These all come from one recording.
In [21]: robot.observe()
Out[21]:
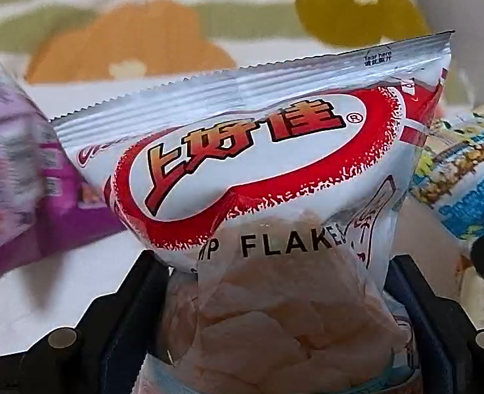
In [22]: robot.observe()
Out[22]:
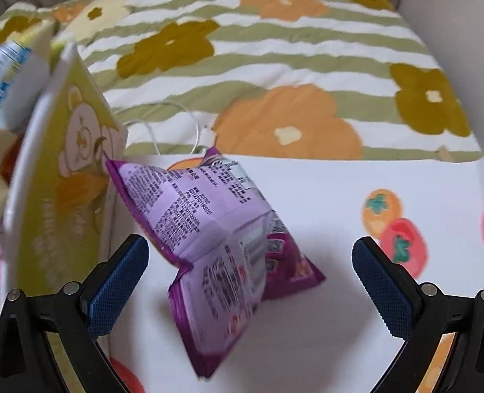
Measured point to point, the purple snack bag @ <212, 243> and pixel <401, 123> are 52.9 centimeters apart.
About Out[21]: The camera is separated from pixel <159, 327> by 9.3 centimeters.
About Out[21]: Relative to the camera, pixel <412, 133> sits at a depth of 8.5 centimeters.
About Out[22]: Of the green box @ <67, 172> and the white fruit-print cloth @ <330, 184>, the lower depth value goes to the green box.
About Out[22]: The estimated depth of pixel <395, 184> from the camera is 21.2 centimeters.
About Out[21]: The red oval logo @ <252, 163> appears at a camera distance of 8.2 centimeters.
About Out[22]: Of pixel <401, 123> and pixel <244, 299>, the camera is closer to pixel <244, 299>.
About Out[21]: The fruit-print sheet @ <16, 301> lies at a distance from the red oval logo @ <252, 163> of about 21.2 centimeters.
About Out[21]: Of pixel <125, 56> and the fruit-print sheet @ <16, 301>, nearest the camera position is the fruit-print sheet @ <16, 301>.
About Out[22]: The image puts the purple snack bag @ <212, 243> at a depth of 11.0 centimeters.
